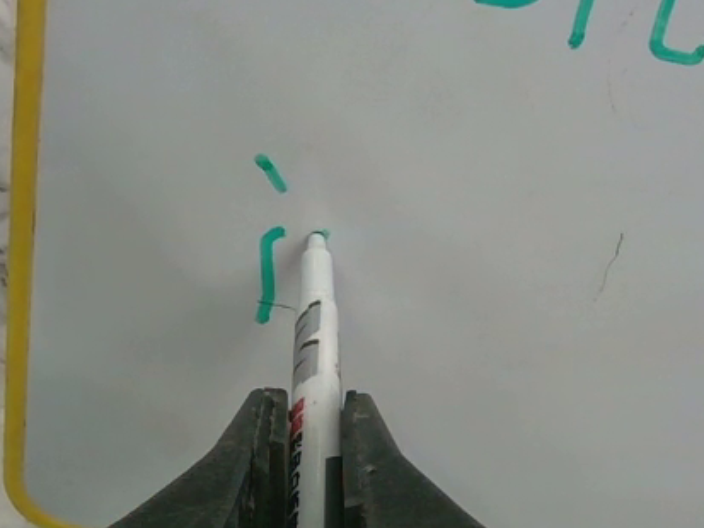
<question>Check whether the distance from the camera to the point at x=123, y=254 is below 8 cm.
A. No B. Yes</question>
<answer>A</answer>
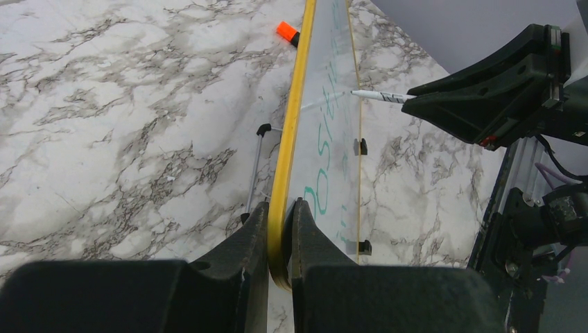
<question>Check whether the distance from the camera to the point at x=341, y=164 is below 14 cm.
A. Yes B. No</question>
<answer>B</answer>
